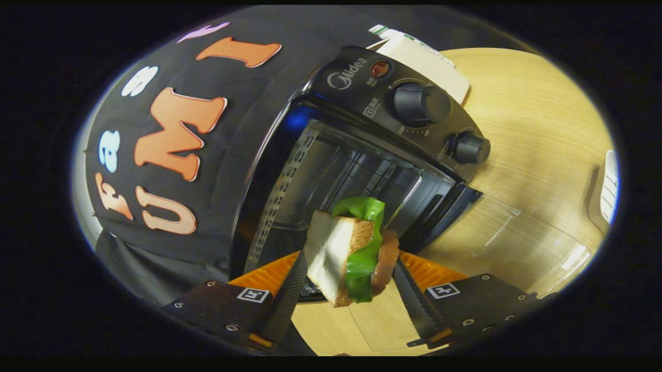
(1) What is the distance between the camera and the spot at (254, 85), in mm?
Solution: 468 millimetres
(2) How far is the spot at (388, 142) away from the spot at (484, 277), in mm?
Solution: 108 millimetres
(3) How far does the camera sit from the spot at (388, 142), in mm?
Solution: 105 millimetres
